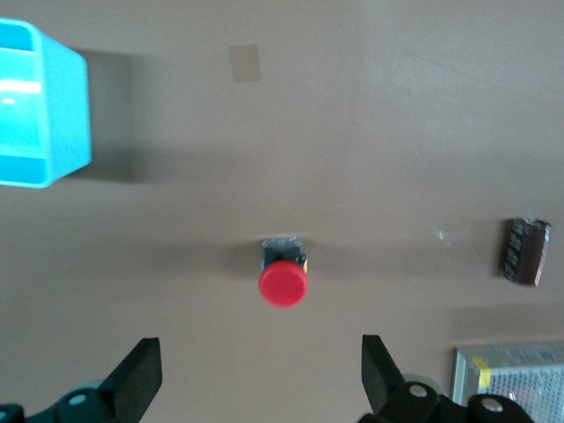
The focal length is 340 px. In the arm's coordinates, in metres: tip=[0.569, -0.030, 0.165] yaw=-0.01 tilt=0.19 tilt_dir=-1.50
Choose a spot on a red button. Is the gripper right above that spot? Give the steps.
Red button: pixel (284, 279)
Where the gripper would land: (271, 230)
Gap right in the image ~ 0.011 m
Gap up in the image ~ -0.016 m
Image right, in the arm's axes = (cos(yaw), sin(yaw)) = (cos(-0.01), sin(-0.01)) = (1.000, -0.010)
Image up, in the arm's axes = (-sin(yaw), cos(yaw)) = (0.010, 1.000)
Move = gap right * image right + gap up * image up = 0.011 * (1.000, -0.010) + (-0.016) * (0.010, 1.000) = (0.011, -0.016) m
New position = tip + move = (0.569, -0.030) + (0.011, -0.016) = (0.580, -0.046) m
Distance to move = sqrt(0.011**2 + (-0.016)**2) = 0.019 m
Lined up (within 0.02 m)? 0.019 < 0.02, so yes
